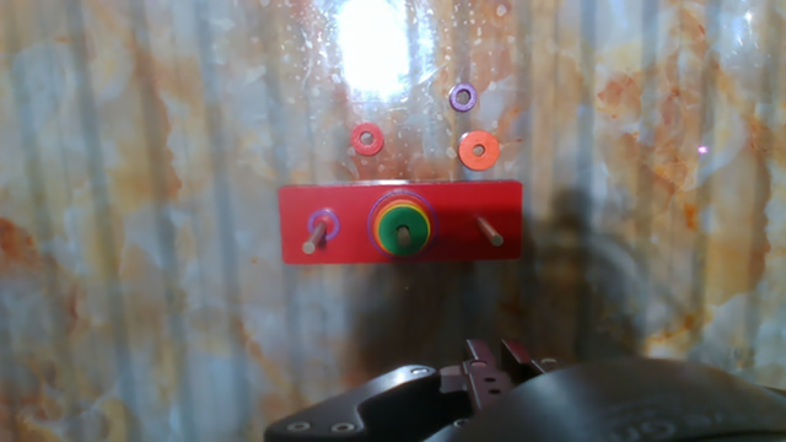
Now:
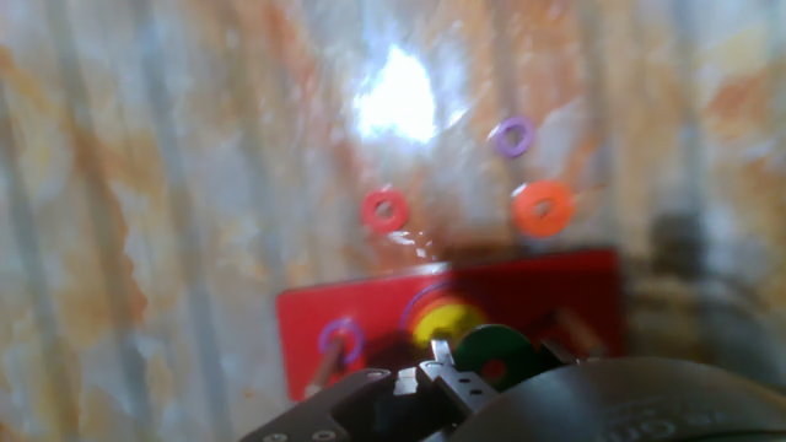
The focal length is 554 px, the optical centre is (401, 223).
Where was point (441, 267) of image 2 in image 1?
[401, 184]
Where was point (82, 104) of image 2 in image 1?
[144, 29]
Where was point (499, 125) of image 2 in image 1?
[454, 88]
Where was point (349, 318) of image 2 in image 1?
[331, 210]
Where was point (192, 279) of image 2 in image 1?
[217, 172]
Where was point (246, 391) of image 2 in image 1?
[249, 258]
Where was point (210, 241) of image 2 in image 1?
[233, 145]
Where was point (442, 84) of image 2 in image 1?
[416, 53]
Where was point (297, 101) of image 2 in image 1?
[310, 49]
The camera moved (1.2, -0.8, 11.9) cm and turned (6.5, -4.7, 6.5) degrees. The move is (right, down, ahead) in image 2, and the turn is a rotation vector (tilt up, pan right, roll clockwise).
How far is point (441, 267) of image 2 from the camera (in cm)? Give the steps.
Same point in image 1: (401, 184)
Lens distortion: small
Corrected for the turn = (401, 184) rotated by (-6.5, 4.7, -6.5) degrees = (446, 244)
Disparity in y = 244 − 267 = -23 px
Pixels from centre = 244 − 223 = 21 px
Depth = (focal length × move down − pixels from centre × move ahead) ÷ disparity = (554 × (-0.8) − 21 × 11.9) ÷ (-23) = (-443.2 − 249.9) ÷ (-23) = -693.1 ÷ (-23) = 30.1 cm
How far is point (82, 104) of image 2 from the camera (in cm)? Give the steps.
Same point in image 1: (144, 29)
Lens distortion: small
Corrected for the turn = (144, 29) rotated by (-6.5, 4.7, -6.5) degrees = (188, 128)
Disparity in x = 188 − 82 = 106 px
Pixels from centre = 188 − 401 = -213 px
Depth = (focal length × move right − pixels from centre × move ahead) ÷ disparity = (554 × 1.2 − (-213) × 11.9) ÷ 106 = (664.8 − (-2534.7)) ÷ 106 = 3199.5 ÷ 106 = 30.2 cm
